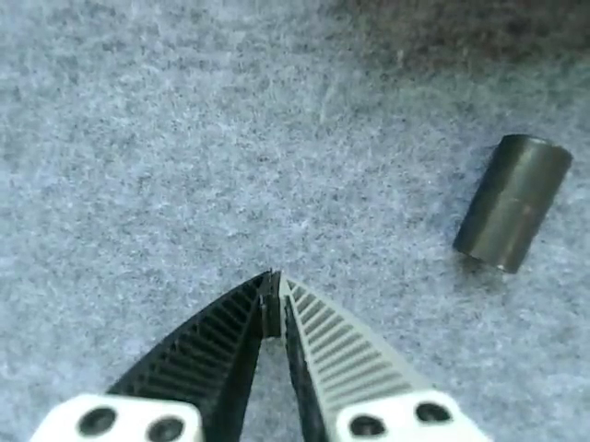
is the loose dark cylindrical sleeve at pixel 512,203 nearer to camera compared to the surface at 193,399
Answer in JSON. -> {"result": false}
